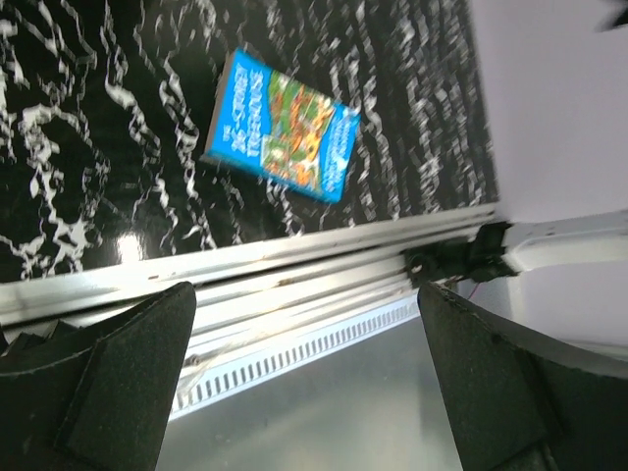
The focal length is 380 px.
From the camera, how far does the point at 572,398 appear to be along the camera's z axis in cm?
6.3

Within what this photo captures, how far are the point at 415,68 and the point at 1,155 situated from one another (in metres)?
0.66

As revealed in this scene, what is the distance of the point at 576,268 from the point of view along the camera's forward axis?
2.679 feet

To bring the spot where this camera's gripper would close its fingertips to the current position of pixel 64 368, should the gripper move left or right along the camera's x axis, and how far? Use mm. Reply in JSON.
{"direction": "left", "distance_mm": 44}

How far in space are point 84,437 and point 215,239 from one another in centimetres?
38.4

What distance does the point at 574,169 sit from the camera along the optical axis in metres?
0.78

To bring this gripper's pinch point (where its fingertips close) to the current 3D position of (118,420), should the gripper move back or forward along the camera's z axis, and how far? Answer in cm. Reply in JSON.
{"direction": "back", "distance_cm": 6.1}

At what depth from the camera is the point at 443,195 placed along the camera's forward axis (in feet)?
2.44

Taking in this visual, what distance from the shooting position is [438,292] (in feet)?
0.43

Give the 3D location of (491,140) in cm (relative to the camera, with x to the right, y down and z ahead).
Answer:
(40.7, -22.8, 88.0)

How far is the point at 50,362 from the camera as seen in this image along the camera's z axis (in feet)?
0.23

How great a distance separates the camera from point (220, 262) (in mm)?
453

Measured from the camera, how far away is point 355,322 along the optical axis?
574 millimetres

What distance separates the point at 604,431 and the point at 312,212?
491mm

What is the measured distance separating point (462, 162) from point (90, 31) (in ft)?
2.22

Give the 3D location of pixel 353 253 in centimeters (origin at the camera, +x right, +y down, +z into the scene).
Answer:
(5.9, 2.2, 59.0)

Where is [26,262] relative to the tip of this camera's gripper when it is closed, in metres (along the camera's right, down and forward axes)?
(-0.256, 0.002, 0.189)

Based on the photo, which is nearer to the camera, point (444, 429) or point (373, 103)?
point (373, 103)

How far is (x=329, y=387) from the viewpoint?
535 mm

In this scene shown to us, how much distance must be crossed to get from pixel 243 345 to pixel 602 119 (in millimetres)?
790

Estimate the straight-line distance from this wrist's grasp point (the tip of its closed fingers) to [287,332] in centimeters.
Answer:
36.7

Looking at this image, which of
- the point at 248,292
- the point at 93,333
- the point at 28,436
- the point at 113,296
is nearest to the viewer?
the point at 28,436

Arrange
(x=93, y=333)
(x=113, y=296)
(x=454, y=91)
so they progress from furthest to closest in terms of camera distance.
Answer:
(x=454, y=91)
(x=113, y=296)
(x=93, y=333)

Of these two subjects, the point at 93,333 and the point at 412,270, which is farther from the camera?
the point at 412,270

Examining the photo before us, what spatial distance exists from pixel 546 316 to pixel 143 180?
88.8cm

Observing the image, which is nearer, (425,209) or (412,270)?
(412,270)

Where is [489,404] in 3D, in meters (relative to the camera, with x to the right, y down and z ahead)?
(0.042, 0.040, 0.092)
